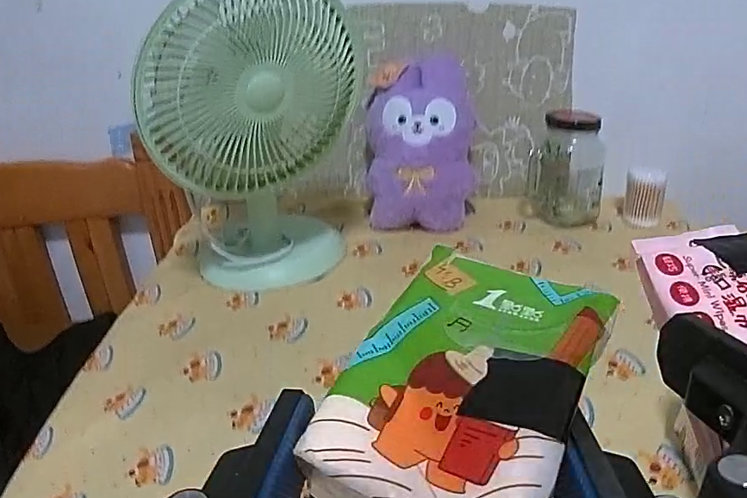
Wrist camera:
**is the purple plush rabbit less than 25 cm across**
Yes.

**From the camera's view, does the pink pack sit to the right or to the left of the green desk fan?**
Right.

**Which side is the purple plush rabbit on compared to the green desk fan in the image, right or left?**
Right.

